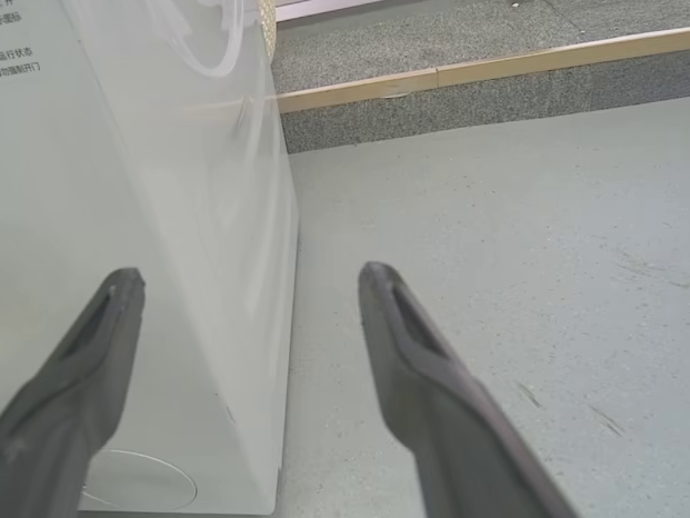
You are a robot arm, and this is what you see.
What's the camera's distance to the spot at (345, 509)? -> 50.4 centimetres, roughly.
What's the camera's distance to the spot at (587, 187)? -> 80.6 centimetres, roughly.
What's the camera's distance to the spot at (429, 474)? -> 8.0 centimetres, roughly.
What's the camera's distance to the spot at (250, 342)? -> 42.6 centimetres, roughly.
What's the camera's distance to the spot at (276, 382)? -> 51.9 centimetres, roughly.
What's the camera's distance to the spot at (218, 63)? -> 39.5 centimetres, roughly.
